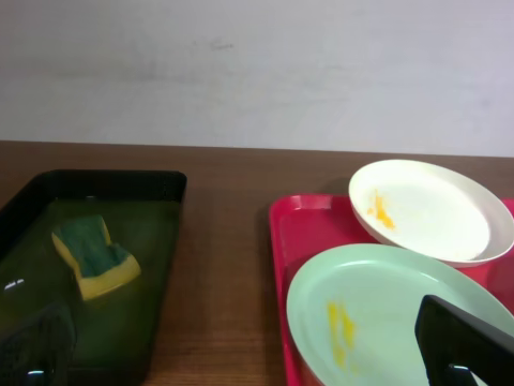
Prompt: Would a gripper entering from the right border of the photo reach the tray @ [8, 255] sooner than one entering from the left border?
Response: no

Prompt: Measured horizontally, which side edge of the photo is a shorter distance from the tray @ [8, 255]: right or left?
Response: left

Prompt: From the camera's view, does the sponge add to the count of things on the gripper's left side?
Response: yes

